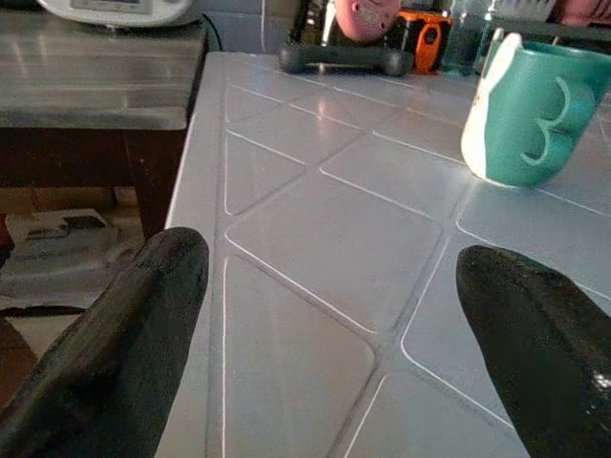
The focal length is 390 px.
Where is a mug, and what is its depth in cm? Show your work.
Pixel: (531, 110)
Endpoints: (475, 94), (584, 130)
Size in the image = √((584 - 475)² + (130 - 94)²) = 115 px
Actual size ≈ 7.5 cm
Distance = focal length × actual size / size in the image = 390 × 7.5 / 115 = 25.4 cm
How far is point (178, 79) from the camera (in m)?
0.448
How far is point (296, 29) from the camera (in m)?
0.806
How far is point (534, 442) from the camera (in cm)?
7.1
